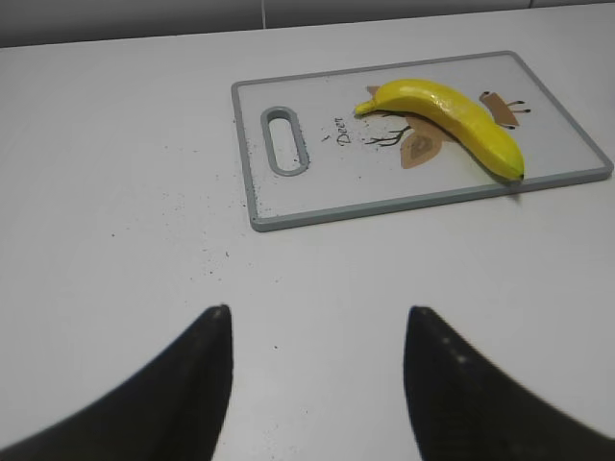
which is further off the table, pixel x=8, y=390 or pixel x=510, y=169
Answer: pixel x=510, y=169
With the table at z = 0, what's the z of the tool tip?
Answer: 22.3 centimetres
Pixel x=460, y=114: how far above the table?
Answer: 3.6 centimetres
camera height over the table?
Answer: 33.6 centimetres
